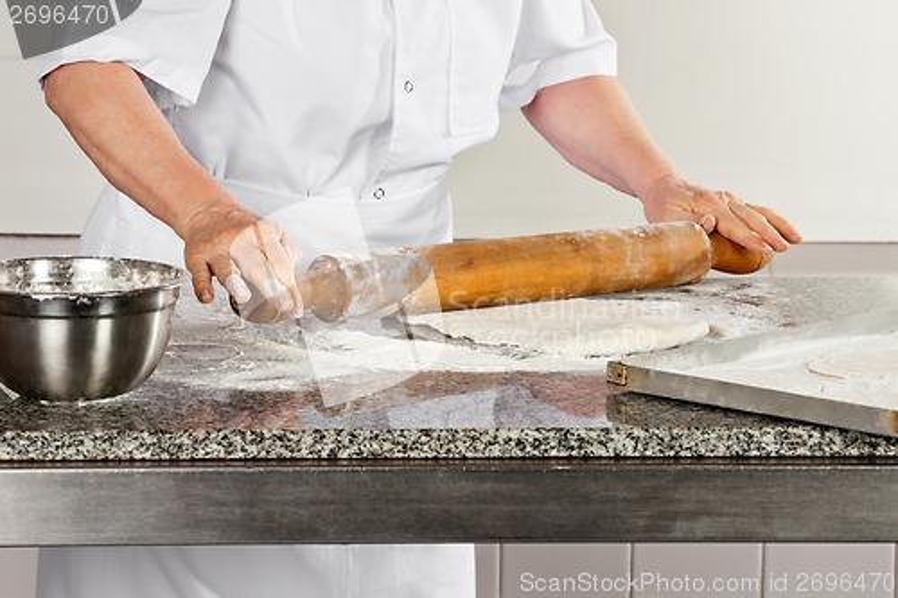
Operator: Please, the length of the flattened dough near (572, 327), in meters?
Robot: 0.33 m
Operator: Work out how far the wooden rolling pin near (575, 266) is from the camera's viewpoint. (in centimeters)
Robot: 242 cm
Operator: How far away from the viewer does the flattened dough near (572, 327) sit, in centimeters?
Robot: 231 cm
